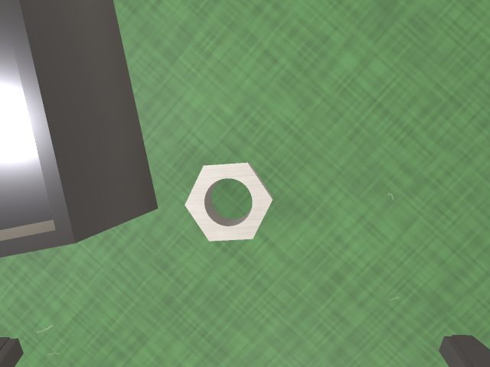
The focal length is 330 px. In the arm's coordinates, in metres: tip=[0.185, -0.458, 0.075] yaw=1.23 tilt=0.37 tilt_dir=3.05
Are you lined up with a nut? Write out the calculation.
Nut: at (218, 222)
Where the gripper would land: (254, 239)
Error right in the picture ≈ -0.017 m
Error up in the picture ≈ 0.013 m
Picture right, in the arm's axes = (cos(yaw), sin(yaw)) = (cos(1.23), sin(1.23)) = (0.334, 0.942)
Picture up, in the arm's axes = (-sin(yaw), cos(yaw)) = (-0.942, 0.334)
Move = error right · picture right + error up · picture up = -0.017 · (0.334, 0.942) + 0.013 · (-0.942, 0.334) = (-0.018, -0.012) m
New position = tip + move = (0.185, -0.458) + (-0.018, -0.012) = (0.167, -0.470) m
Distance to move = √((-0.018)² + (-0.012)²) = 0.022 m
Lined up (within 0.02 m)? 0.022 ≥ 0.02, so no
